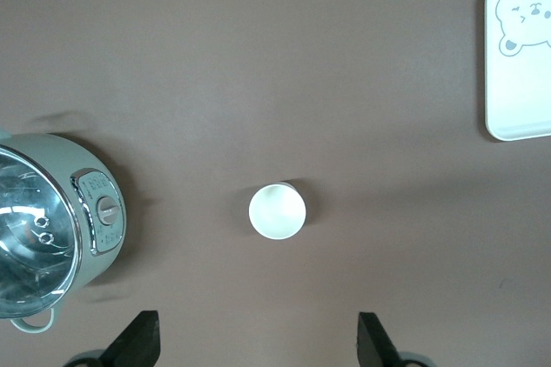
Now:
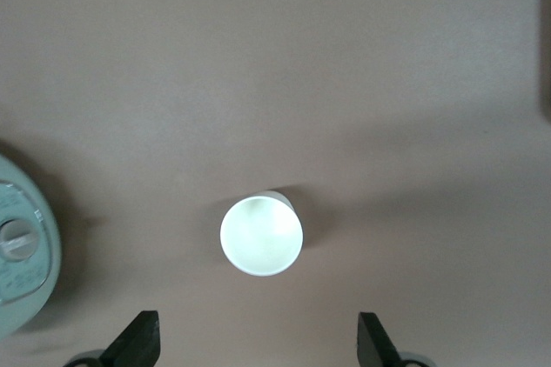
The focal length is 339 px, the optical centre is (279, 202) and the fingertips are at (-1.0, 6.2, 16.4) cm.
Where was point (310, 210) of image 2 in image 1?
[311, 196]
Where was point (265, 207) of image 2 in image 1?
[278, 192]
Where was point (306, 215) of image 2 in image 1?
[308, 199]
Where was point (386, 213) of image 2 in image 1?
[367, 201]
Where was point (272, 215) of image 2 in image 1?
[284, 199]
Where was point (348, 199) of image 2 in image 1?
[339, 190]
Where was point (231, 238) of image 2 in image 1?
[256, 214]
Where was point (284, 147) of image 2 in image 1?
[293, 150]
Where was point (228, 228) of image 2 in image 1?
[254, 207]
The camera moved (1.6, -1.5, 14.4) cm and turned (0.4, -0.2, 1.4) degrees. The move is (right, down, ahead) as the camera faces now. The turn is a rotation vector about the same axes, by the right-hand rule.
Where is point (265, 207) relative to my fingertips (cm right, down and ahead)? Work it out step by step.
Match in image 1: (278, 192)
Lens distortion: small
Without the rotation = (278, 192) rotated by (-0.4, 0.2, -1.4) degrees = (279, 194)
Disparity in x = 279 - 265 = 14 px
Pixels from centre = 279 - 279 = 0 px
Depth = (focal length × move right - pixels from centre × move ahead) / disparity = (339 × 1.6 - 0 × 14.4) / 14 = (542.4 - 0) / 14 = 542.4 / 14 = 38.7 cm
Right of the camera = (x - centre x) × depth / focal length = (265 - 279) × 38.7 / 339 = -1.6 cm
Down from the camera = (y - centre y) × depth / focal length = (207 - 202) × 38.7 / 339 = 0.6 cm
Offset = (right, down, depth) - fingertips = (-1.6, 0.6, 38.7) - (-1.0, 6.2, 16.4) = (-0.6, -5.6, 22.3) cm
If I closed now, would that point be between the fingertips? no
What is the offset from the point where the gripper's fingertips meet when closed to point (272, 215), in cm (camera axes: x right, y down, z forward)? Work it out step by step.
Match in image 1: (284, 199)
Lens distortion: small, but the point shifts too little to triangulate reliably
Depth ≈ 38.9 cm
Right of the camera = (x - centre x) × depth / focal length = (272 - 279) × 38.9 / 339 = -0.8 cm
Down from the camera = (y - centre y) × depth / focal length = (215 - 202) × 38.9 / 339 = 1.5 cm
Offset = (right, down, depth) - fingertips = (-0.8, 1.5, 38.9) - (-1.0, 6.2, 16.4) = (0.2, -4.7, 22.5) cm
If I closed now, would that point be between the fingertips? no
